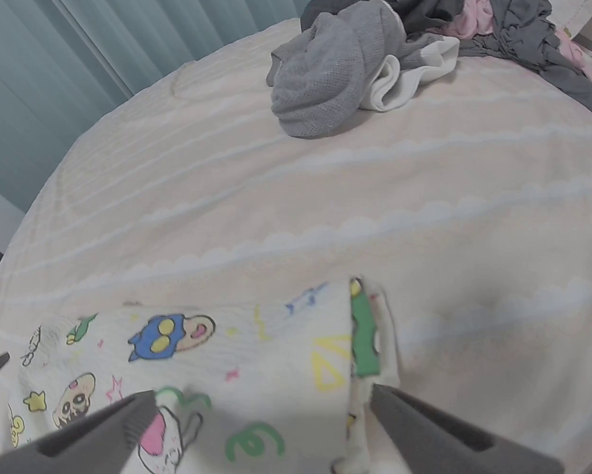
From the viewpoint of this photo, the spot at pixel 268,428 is 7.1 cm away.
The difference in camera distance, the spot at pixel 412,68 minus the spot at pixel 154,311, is 11.0 cm.
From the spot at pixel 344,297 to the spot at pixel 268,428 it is 6.0 cm.
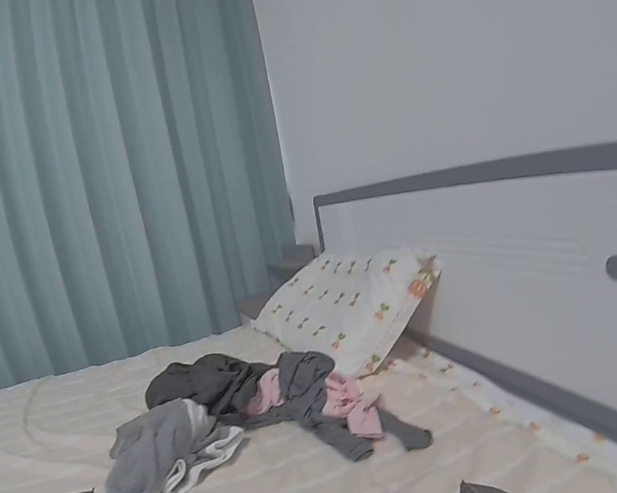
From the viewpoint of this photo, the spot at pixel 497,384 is 75.7 cm away.
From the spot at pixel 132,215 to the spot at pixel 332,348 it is 112.5 cm.
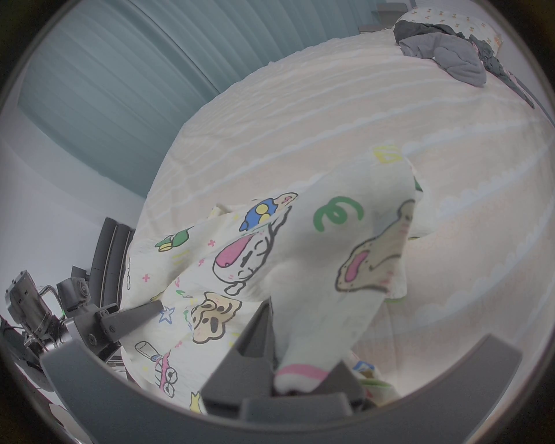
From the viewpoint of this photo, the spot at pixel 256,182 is 21.1 cm away.
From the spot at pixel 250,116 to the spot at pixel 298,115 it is 16.3 cm.
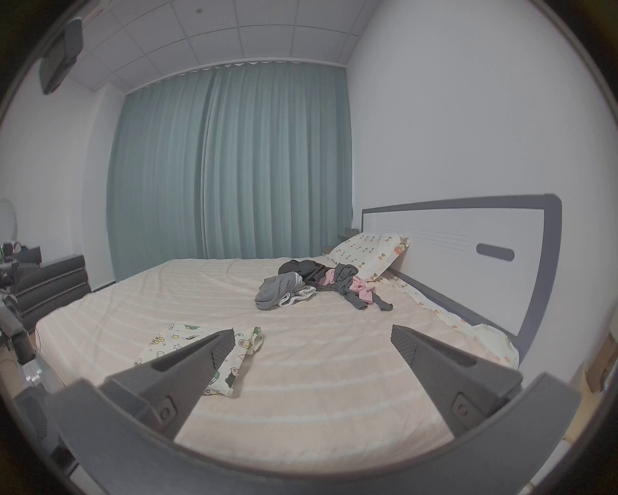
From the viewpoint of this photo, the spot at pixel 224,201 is 165.7 cm away.
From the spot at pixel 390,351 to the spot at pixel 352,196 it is 173.7 cm.
